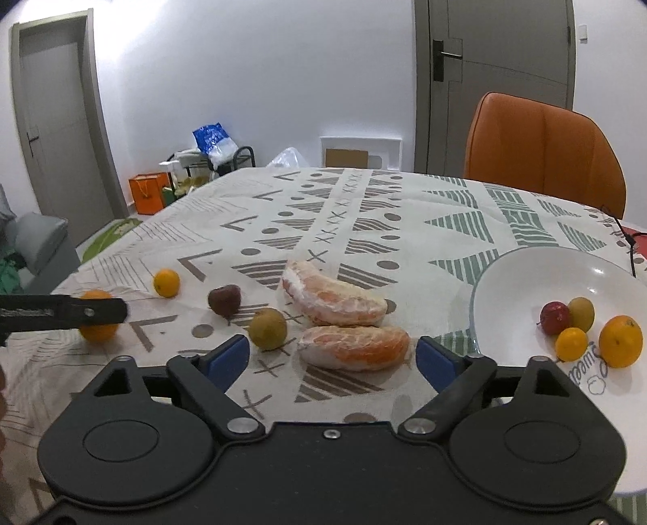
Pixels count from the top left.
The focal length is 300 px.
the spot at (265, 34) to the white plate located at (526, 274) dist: 184.6 cm.
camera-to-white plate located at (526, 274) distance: 19.5 cm.
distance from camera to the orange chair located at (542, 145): 55.9 cm.
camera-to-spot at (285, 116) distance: 161.8 cm.
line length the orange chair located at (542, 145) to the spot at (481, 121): 18.9 cm.
